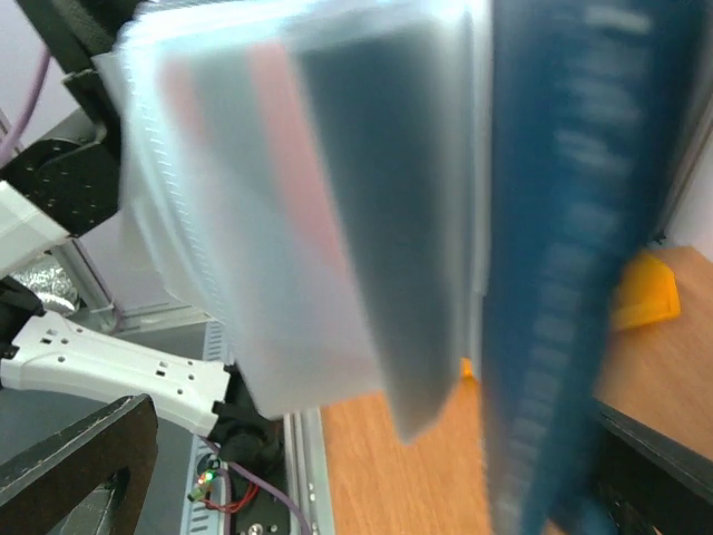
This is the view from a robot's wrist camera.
Operator: Could you work out the distance between the surface at 167,376 and the surface at 163,515 (centimetres)?
Robot: 19.9 cm.
Operator: What distance is there between the surface at 448,499 and the surface at 647,349 (centimetres)?
Robot: 37.0 cm.
Operator: How far does the camera sit from the surface at 309,482 (centimetres)?
Robot: 52.4 cm.
